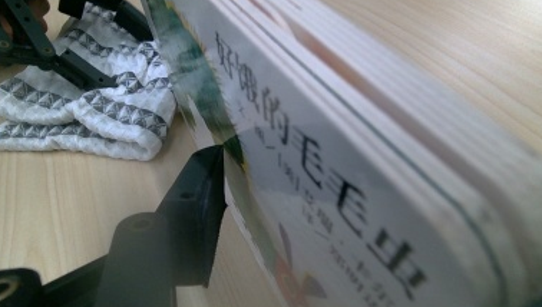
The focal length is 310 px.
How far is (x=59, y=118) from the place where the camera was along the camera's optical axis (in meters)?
0.204

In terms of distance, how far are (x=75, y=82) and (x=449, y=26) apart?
0.292m

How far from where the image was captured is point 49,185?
0.619ft

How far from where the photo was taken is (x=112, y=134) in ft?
0.627

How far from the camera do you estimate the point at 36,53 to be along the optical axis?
0.195 meters

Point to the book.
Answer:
(362, 144)

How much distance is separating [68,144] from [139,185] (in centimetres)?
6.4

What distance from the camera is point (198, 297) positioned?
14.2 cm

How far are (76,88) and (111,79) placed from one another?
0.027 meters

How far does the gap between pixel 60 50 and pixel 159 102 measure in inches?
3.94

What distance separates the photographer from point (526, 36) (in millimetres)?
239

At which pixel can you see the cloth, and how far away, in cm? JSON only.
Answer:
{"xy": [89, 108], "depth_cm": 19.9}

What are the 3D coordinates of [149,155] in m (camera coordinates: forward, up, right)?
(0.192, -0.001, -0.076)

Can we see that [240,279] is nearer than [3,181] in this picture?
Yes

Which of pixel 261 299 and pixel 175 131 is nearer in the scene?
pixel 261 299

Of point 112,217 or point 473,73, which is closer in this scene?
point 112,217

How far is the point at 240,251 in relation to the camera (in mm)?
155

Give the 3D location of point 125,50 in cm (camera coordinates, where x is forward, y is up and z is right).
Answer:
(24.6, 8.3, -11.7)

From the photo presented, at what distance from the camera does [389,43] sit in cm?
24.9
